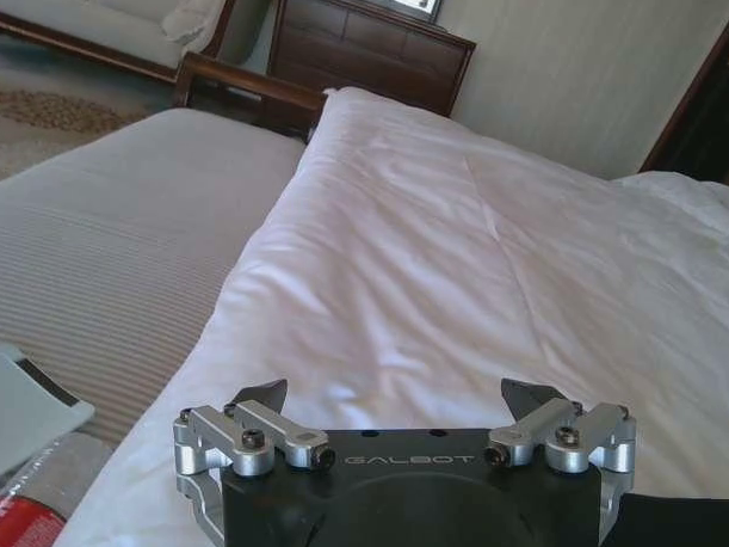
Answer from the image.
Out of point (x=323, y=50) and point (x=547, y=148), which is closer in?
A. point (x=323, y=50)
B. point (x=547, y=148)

A. point (x=323, y=50)

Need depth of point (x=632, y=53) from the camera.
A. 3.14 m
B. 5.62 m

A. 3.14 m

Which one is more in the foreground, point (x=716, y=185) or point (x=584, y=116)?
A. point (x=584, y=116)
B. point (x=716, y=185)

B. point (x=716, y=185)

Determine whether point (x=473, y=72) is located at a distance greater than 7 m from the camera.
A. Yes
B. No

B. No

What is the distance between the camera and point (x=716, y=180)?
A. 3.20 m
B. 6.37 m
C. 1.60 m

A. 3.20 m

